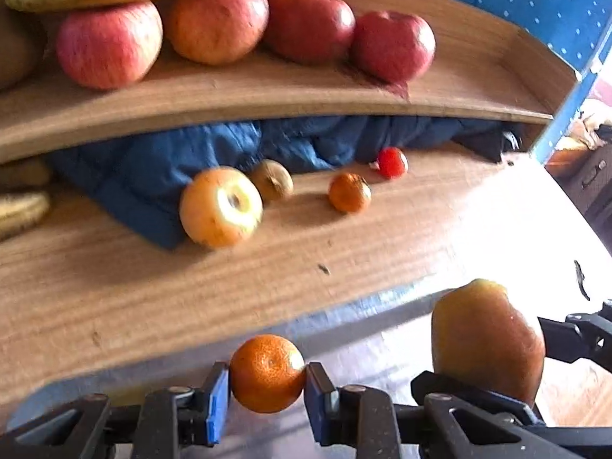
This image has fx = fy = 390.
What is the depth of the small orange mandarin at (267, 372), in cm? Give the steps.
Physical size ≈ 3.1 cm
Edge pixels: (267, 334), (267, 413)
Size in pixels = 413 - 334 = 79 px
Distance from the camera = focal length × physical size / size in pixels = 390 × 3.1 / 79 = 15.3 cm
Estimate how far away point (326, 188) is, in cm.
28.7
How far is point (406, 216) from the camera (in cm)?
29.2
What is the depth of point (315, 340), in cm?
20.8
